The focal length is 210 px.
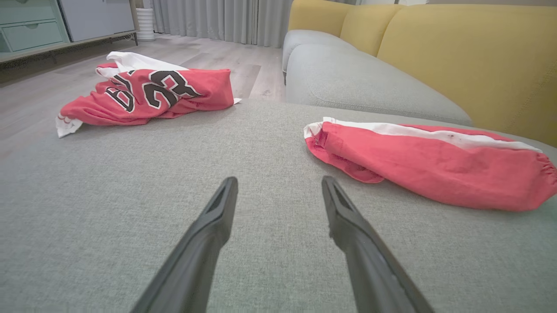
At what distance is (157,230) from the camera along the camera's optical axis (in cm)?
17.6

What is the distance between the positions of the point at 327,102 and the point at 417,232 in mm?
478

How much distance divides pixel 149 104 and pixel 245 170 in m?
0.186

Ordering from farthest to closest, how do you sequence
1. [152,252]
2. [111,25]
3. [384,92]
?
[111,25], [384,92], [152,252]

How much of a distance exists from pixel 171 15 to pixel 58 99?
111.30 inches

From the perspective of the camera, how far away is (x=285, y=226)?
190 millimetres

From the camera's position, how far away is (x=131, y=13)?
7.297 ft

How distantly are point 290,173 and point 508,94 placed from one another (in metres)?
0.800

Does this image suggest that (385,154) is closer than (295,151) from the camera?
Yes

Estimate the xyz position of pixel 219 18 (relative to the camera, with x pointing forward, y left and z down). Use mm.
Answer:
(3189, 903, -2257)

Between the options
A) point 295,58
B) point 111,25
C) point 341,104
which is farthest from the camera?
point 111,25

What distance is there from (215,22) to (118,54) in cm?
361.3

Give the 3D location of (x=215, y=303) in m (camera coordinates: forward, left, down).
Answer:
(0.141, 0.043, 0.093)

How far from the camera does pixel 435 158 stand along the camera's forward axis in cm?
24.3

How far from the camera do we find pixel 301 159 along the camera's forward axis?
0.863ft

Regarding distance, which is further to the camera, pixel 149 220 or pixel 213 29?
pixel 213 29

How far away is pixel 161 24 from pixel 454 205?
428.0 centimetres

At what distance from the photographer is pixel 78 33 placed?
64.27 inches

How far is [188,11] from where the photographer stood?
10.341ft

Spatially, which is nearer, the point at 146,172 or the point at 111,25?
the point at 146,172

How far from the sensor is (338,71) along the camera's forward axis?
773mm

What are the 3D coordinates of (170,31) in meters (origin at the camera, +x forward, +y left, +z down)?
(3.306, 1.723, -2.137)

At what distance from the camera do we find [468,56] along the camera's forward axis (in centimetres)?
74.9
